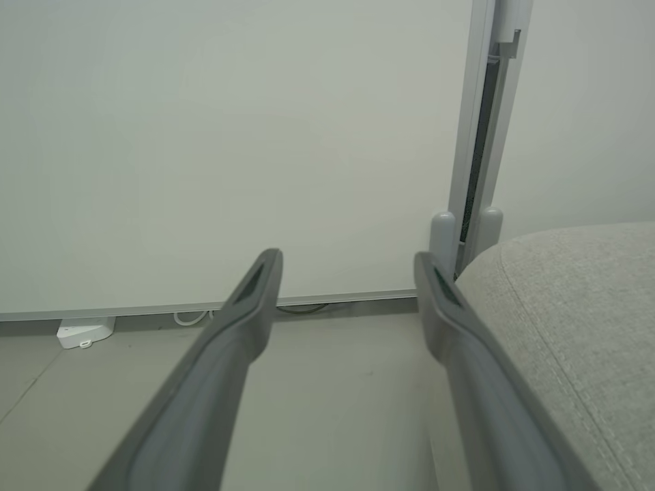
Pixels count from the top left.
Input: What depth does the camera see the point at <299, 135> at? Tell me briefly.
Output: Around 47.5 cm.
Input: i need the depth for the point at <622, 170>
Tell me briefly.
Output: 50.1 cm from the camera.
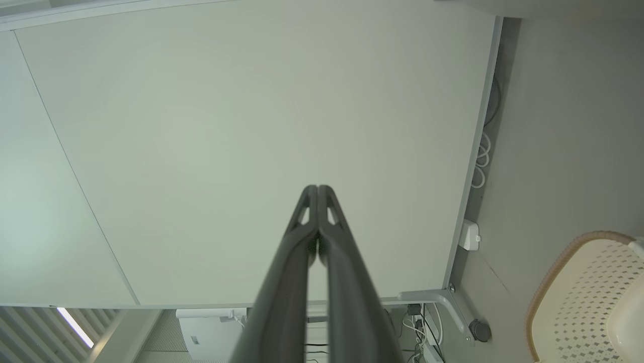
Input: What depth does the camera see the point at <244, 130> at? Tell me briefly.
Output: Around 64.5 cm.
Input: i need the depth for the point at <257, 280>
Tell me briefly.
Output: 87.3 cm from the camera.
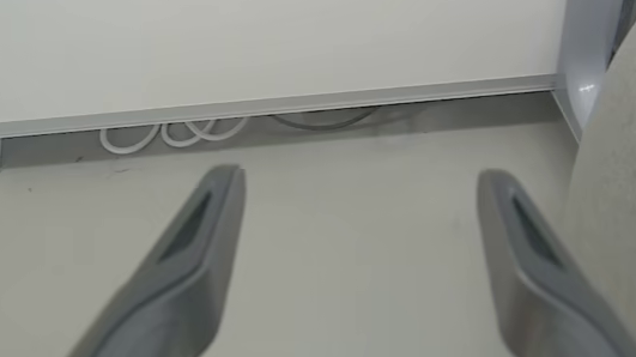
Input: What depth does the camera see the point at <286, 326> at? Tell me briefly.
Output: Around 50.4 cm.
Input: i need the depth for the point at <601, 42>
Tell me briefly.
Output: 52.7 cm from the camera.
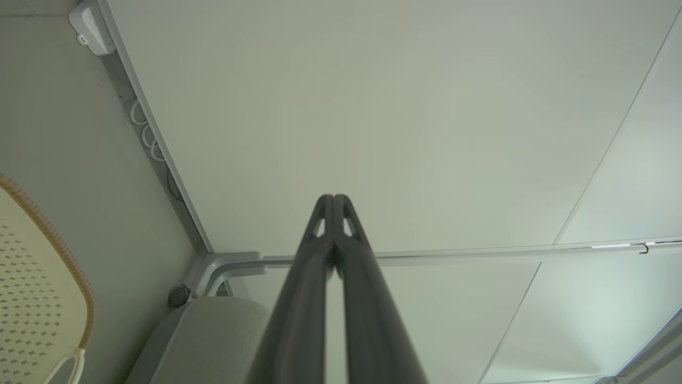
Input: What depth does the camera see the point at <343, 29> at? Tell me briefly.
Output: Around 52.3 cm.
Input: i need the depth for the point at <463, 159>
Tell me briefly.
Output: 68.9 cm from the camera.
